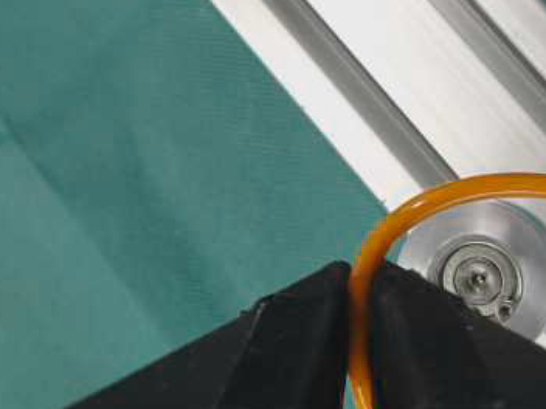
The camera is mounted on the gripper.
1. If I'm looking through this camera, how far away is pixel column 168, row 92? Give it in centimeters. Reply in plain English.
Pixel column 168, row 92 appears at a camera distance of 28.7 centimetres.
2. How far back from the lens is pixel column 27, row 2? Give it in centimeters. Reply in plain English.
Relative to the camera, pixel column 27, row 2 sits at a depth of 30.1 centimetres.
3. Depth estimate for pixel column 438, row 58, please. Give it in centimeters. Reply in plain English.
Looking through the camera, pixel column 438, row 58 is about 22.9 centimetres away.
4. Let me check the distance from pixel column 438, row 58 to pixel column 168, row 92. Give it in centimeters. Reply in plain English.
Measured point to point, pixel column 438, row 58 and pixel column 168, row 92 are 8.8 centimetres apart.
5. Depth to pixel column 179, row 37, please. Give it in centimeters. Reply in plain English.
Looking through the camera, pixel column 179, row 37 is about 28.3 centimetres away.
6. Pixel column 239, row 336 — depth? Give it in centimeters. Reply in plain English.
Measured from the camera, pixel column 239, row 336 is 11.0 centimetres away.
